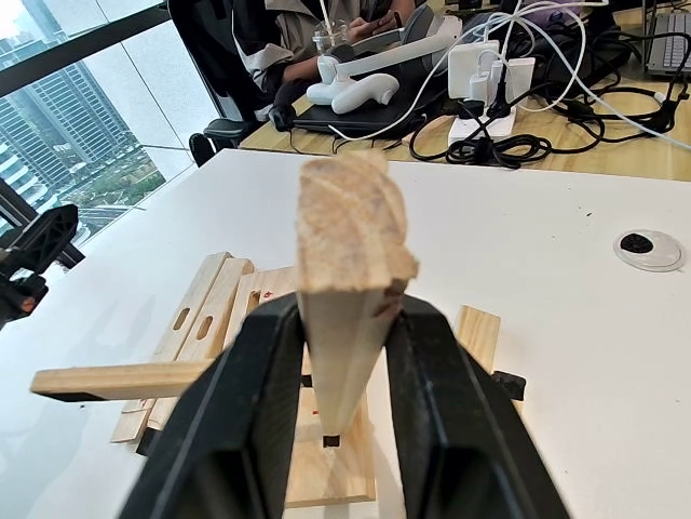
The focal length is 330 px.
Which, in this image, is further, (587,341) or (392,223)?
(587,341)

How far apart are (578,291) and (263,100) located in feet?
4.20

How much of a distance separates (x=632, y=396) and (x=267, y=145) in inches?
28.04

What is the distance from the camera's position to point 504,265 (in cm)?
34.6

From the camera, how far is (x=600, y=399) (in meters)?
0.24

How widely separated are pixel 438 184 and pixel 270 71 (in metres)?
0.86

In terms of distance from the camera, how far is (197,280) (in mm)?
413

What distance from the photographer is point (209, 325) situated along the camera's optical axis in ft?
1.21

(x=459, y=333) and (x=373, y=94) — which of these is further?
(x=373, y=94)

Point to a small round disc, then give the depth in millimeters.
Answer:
[648,248], 319 millimeters

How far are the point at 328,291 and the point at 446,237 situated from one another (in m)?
0.35

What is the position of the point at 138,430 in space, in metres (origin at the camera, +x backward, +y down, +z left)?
(-0.297, 0.137, 0.186)

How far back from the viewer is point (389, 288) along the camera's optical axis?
0.224 ft

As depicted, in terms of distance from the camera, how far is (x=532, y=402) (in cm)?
25.5

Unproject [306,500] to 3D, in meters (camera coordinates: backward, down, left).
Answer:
(-0.226, 0.151, 0.027)

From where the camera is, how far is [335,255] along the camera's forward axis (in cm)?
7.1

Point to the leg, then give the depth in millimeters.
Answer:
(352, 281), 69 millimeters

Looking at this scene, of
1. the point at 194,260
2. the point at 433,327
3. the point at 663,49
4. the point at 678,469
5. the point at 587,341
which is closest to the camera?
the point at 433,327

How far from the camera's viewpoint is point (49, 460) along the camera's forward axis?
0.32 metres
